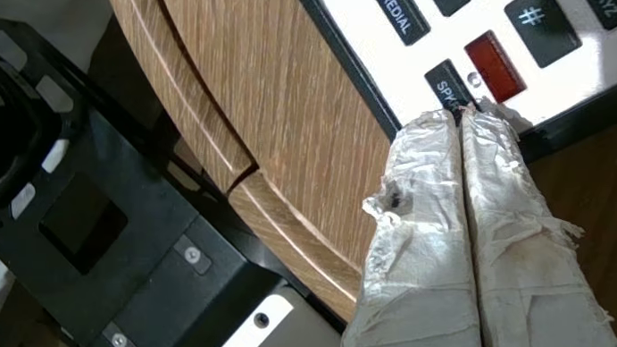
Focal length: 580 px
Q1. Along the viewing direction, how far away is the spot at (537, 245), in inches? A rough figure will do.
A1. 3 inches.

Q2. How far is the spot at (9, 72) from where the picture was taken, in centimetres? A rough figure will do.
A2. 46 centimetres.

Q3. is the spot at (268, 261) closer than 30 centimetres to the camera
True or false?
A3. False.

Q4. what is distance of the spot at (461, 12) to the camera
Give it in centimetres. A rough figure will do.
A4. 12 centimetres.

